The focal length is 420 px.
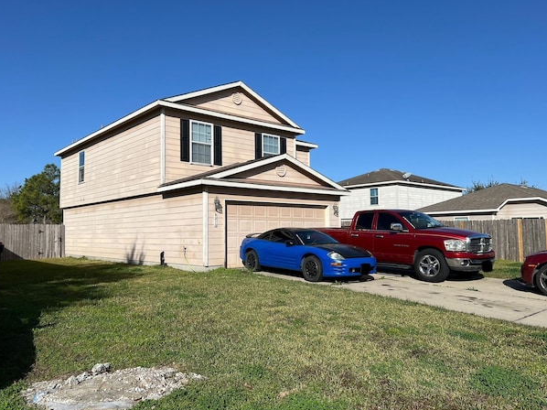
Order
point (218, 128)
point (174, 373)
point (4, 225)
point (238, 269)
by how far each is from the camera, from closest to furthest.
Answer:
point (174, 373), point (238, 269), point (218, 128), point (4, 225)

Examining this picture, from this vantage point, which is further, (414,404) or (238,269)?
(238,269)

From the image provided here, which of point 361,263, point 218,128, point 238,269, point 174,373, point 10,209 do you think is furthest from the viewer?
point 10,209

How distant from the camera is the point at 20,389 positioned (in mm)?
3816

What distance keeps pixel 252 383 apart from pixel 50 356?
252 cm

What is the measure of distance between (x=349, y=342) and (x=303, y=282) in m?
5.38

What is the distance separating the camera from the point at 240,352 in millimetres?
4741

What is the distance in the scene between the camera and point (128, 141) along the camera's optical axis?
16.7m

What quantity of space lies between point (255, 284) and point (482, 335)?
5456mm

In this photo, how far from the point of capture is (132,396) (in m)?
3.64

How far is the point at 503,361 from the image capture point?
178 inches

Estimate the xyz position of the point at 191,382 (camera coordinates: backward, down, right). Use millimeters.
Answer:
(-3925, 1673, -775)

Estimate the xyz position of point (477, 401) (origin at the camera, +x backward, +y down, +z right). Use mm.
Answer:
(-3535, 1655, 1716)

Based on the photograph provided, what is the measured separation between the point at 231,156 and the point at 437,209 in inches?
708

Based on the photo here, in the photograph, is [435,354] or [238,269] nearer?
[435,354]

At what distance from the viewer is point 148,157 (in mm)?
15283

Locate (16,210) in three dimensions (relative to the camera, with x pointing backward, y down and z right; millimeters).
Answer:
(-38277, 550, -23934)

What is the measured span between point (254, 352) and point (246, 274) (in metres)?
7.31

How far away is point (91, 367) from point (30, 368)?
0.66 metres

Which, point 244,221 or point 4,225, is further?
point 4,225

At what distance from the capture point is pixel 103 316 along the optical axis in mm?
6652

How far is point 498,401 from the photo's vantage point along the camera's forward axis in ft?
11.6

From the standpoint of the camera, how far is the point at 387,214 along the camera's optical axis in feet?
40.0
